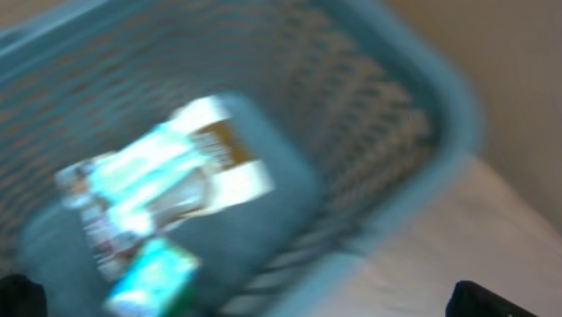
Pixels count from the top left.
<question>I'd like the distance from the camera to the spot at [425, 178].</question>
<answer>Approximately 0.313m.</answer>
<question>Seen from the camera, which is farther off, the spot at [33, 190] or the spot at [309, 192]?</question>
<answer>The spot at [309, 192].</answer>
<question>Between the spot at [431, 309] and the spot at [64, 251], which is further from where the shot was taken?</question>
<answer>The spot at [431, 309].</answer>
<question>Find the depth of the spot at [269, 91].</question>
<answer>Approximately 0.545m.</answer>
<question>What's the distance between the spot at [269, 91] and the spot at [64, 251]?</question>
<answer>Approximately 0.317m.</answer>
